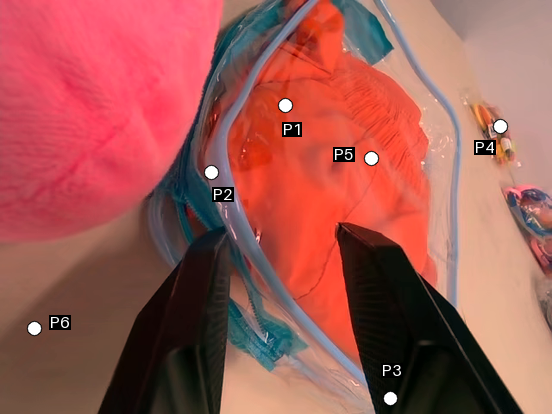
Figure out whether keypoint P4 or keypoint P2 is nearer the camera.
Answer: Keypoint P2 is nearer the lens.
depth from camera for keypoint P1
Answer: It's roughly 14.5 centimeters from the lens.
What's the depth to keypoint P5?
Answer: Approximately 17.5 centimeters.
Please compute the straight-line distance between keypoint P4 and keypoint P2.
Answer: They're about 68.9 centimeters apart.
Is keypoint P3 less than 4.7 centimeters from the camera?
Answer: No.
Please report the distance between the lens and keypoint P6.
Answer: Approximately 9.4 centimeters.
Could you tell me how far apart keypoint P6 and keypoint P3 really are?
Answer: approx 9.5 centimeters
